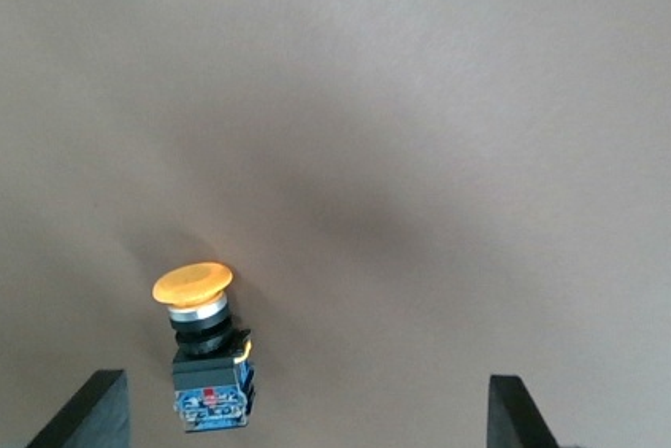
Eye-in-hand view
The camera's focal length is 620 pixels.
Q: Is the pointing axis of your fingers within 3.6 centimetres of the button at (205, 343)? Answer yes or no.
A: no
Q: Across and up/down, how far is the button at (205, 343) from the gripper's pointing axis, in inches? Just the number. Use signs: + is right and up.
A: -2.4, -1.8
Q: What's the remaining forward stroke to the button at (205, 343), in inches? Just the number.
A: 5.4
